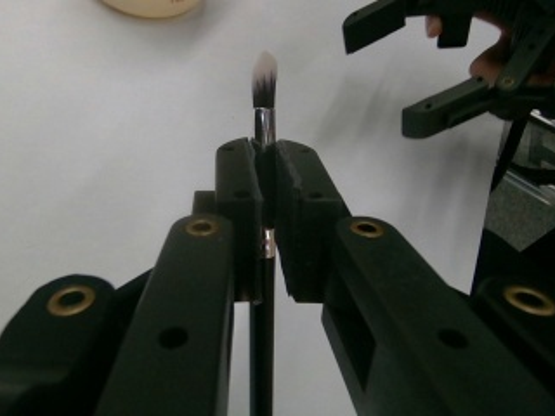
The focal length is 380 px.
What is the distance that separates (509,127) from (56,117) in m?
0.366

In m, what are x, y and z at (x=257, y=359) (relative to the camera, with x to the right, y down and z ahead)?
(-0.006, 0.044, 0.108)

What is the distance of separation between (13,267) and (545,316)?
0.205 metres

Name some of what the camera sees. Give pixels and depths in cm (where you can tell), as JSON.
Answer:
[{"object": "brush", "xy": [262, 130], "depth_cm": 11.8}, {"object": "pot", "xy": [150, 7]}]

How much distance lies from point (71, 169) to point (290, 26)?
226mm

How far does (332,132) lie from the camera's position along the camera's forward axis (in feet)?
0.934

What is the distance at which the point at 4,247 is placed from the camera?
175 mm

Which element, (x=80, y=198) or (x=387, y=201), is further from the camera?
(x=387, y=201)

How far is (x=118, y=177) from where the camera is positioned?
21.2 cm

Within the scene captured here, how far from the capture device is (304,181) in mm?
94

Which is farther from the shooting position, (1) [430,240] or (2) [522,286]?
(1) [430,240]

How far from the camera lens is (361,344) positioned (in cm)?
7.6

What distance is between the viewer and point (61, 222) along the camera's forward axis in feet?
0.623

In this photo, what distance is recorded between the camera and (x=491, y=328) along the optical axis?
2.57 inches

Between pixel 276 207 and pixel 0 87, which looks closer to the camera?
pixel 276 207

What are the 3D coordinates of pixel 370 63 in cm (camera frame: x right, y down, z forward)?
(8.1, -12.9, 34.2)

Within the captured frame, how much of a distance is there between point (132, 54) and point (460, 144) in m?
0.269

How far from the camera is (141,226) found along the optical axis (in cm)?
20.3
